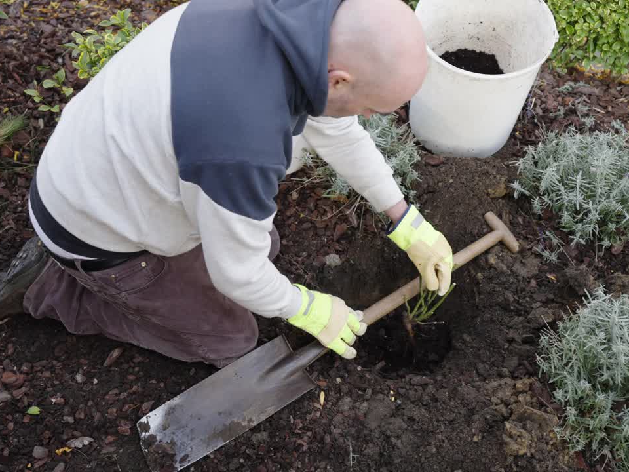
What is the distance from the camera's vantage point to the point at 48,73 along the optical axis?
3016 mm

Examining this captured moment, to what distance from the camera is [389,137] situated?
265cm

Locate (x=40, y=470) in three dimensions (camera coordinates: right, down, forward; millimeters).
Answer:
(-961, 826, 2068)

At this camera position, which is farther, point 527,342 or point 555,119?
point 555,119

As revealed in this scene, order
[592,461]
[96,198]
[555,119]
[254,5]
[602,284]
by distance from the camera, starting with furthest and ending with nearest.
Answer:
[555,119] > [602,284] > [592,461] > [96,198] > [254,5]

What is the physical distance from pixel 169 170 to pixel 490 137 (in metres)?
1.71

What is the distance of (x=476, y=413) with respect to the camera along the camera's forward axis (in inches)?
81.8

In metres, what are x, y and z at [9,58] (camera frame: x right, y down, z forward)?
(-1.56, -0.91, 3.02)

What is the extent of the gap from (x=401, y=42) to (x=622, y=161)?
1.67 metres

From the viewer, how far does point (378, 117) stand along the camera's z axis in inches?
105

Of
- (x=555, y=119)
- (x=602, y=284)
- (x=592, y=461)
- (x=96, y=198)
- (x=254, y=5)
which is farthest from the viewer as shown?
(x=555, y=119)

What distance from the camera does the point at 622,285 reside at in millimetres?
2313

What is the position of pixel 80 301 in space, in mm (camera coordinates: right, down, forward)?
(-918, 260, 2302)

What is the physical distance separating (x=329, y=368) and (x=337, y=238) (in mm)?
606

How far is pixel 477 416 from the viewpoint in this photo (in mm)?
2063

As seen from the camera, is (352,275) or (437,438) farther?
(352,275)

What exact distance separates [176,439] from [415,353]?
1076 millimetres

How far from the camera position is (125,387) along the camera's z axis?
2261mm

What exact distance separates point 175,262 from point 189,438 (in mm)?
656

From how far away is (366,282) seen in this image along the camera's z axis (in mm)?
2615

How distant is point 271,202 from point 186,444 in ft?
3.59

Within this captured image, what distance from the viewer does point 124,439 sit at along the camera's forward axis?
2.15 m

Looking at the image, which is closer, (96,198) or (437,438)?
(96,198)
